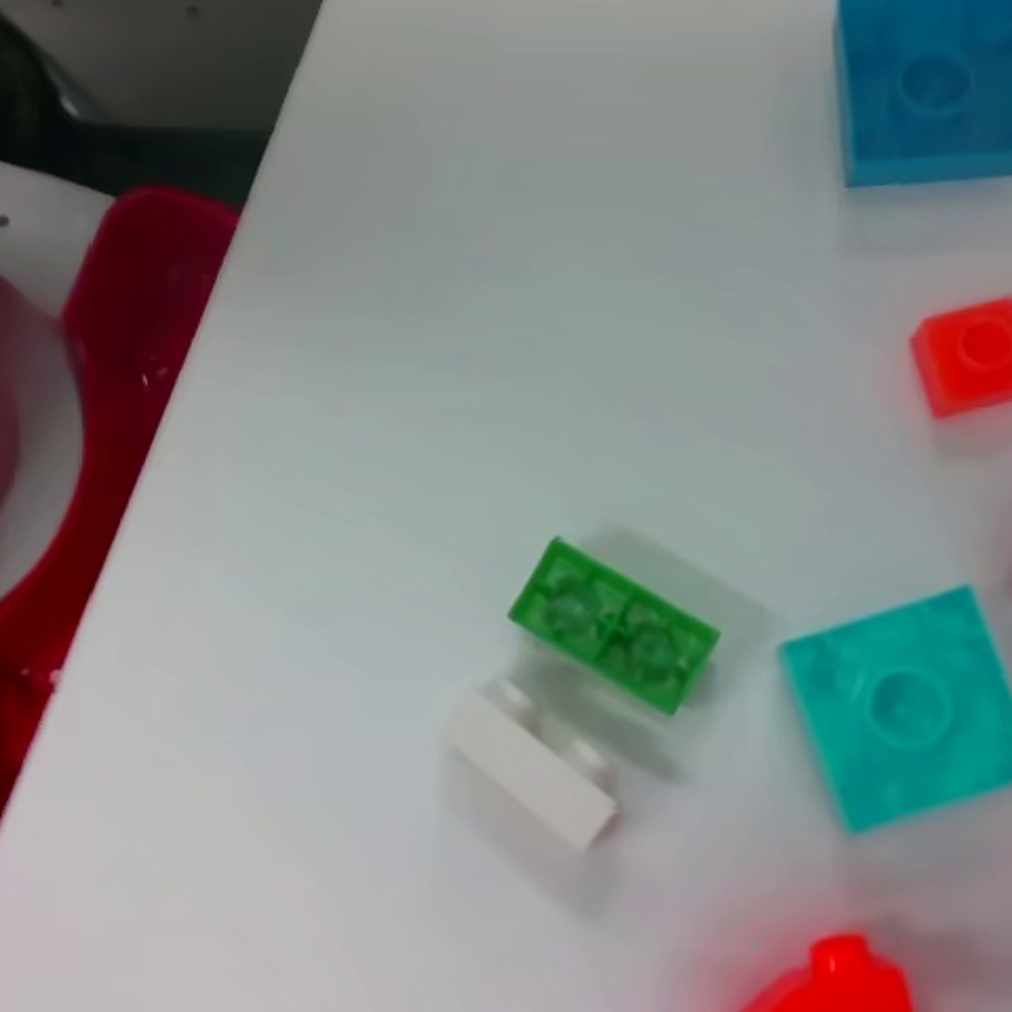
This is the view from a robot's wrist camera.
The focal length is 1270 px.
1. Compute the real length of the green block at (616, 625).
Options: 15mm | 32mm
32mm
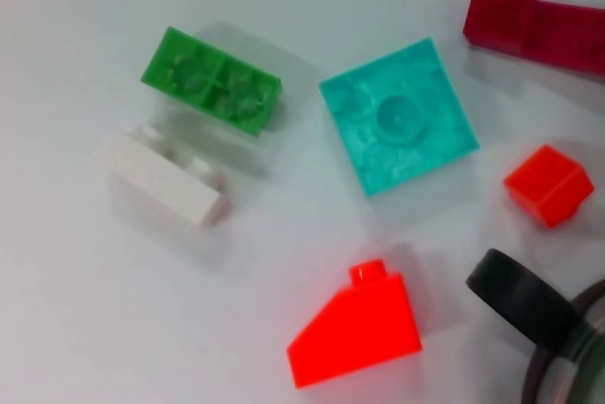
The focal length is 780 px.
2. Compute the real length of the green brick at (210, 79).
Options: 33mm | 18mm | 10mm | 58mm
33mm
